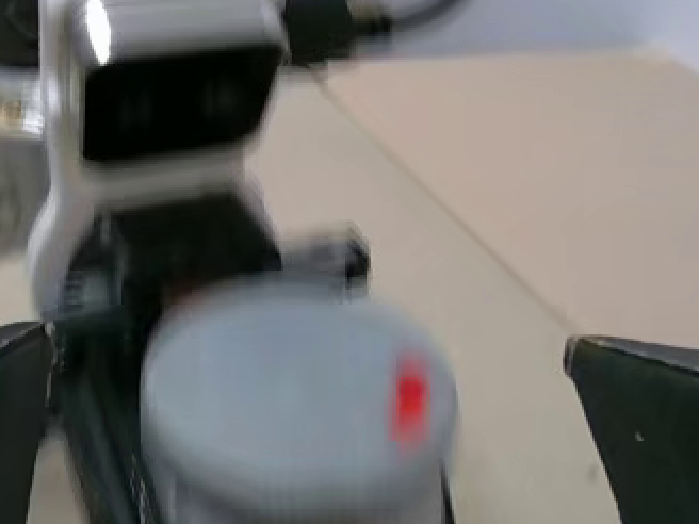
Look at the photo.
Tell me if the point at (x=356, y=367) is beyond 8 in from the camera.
no
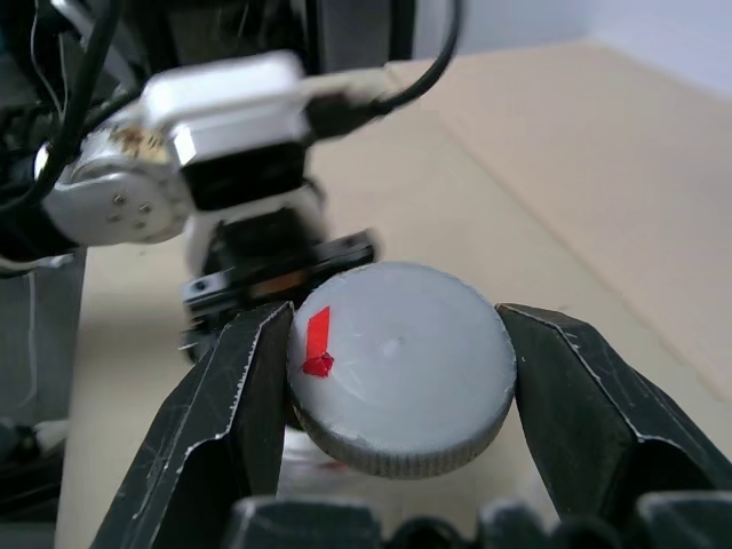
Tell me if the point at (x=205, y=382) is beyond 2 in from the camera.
yes
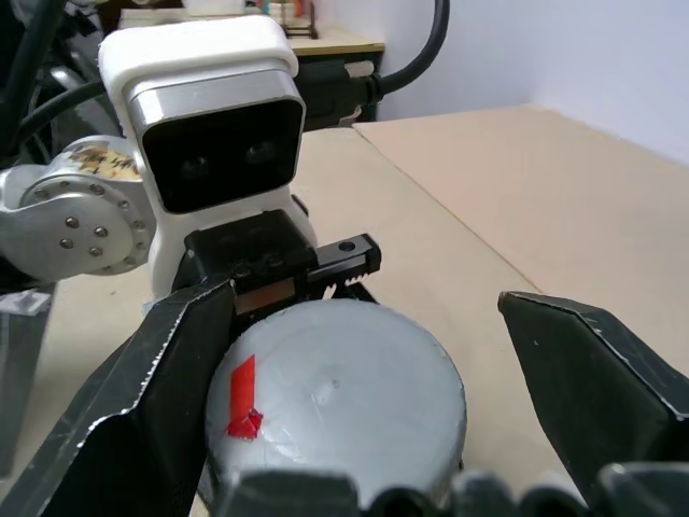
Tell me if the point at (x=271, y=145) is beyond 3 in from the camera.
yes
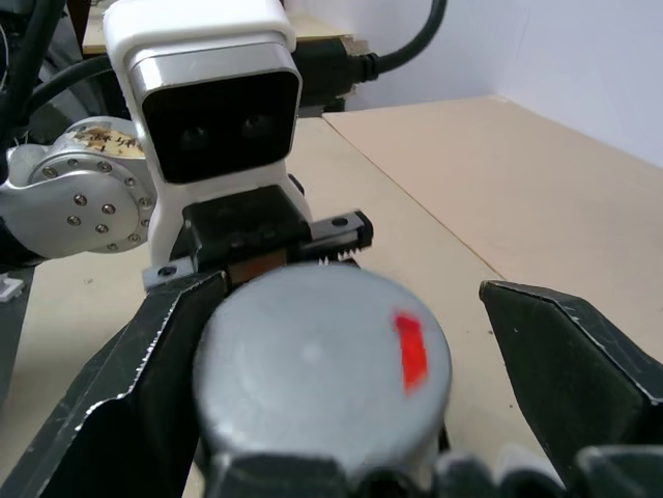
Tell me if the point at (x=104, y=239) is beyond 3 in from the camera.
yes
